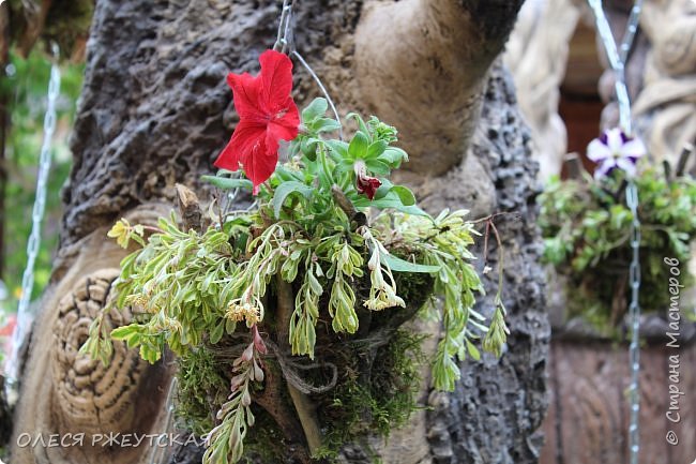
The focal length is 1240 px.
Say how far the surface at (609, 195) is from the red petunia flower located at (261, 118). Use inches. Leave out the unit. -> 25.1
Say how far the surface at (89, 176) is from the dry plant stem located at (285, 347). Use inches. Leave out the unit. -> 12.9
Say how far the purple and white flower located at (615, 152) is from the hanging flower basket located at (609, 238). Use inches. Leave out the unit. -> 3.4
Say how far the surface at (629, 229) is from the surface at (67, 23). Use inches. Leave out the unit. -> 23.1
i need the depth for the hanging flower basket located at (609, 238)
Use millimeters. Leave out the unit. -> 1206
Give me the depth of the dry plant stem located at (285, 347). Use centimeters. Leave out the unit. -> 69.1
